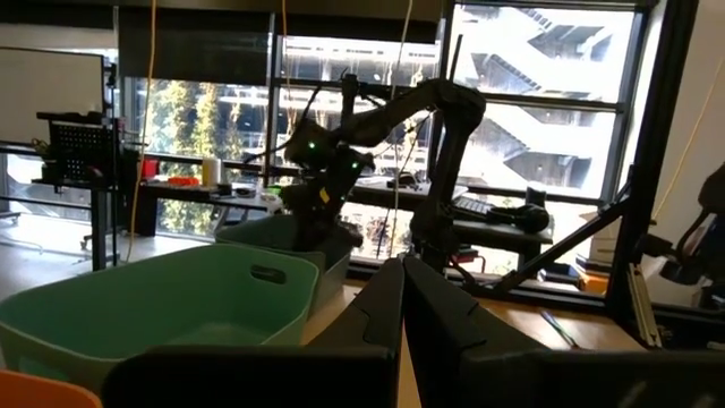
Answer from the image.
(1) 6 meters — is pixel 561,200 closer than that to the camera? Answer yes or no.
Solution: yes
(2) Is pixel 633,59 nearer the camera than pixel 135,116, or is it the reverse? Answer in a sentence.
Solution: In the comparison between pixel 633,59 and pixel 135,116, the closer to the camera is pixel 633,59.
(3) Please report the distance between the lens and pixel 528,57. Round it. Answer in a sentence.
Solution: From the lens, pixel 528,57 is about 2.8 meters away.
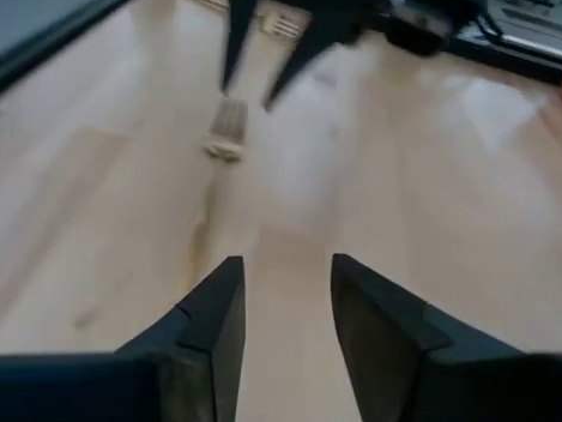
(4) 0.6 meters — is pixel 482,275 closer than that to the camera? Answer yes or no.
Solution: yes
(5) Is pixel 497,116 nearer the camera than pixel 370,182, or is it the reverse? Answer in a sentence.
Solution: In the comparison between pixel 497,116 and pixel 370,182, the closer to the camera is pixel 370,182.
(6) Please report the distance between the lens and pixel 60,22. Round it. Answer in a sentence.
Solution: From the lens, pixel 60,22 is about 0.3 meters away.
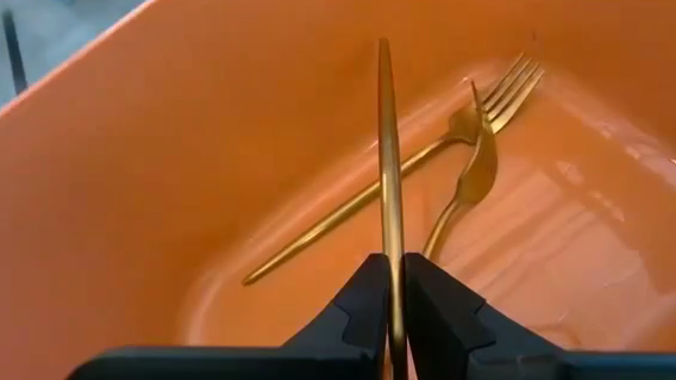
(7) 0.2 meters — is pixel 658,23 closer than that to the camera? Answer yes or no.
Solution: yes
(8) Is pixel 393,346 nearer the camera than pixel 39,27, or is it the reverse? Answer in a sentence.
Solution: In the comparison between pixel 393,346 and pixel 39,27, the closer to the camera is pixel 393,346.
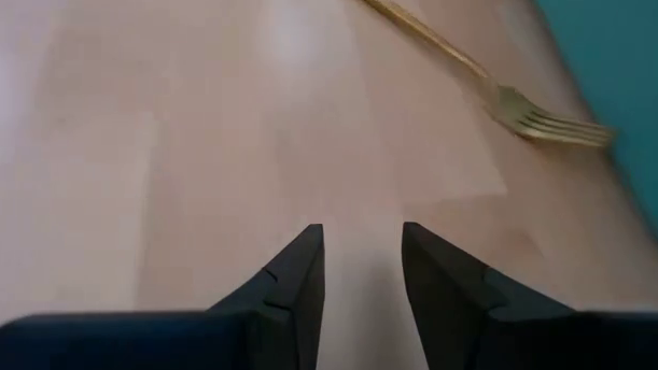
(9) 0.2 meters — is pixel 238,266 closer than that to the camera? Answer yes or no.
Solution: yes
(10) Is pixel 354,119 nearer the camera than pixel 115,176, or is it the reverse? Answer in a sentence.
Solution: In the comparison between pixel 354,119 and pixel 115,176, the closer to the camera is pixel 115,176.
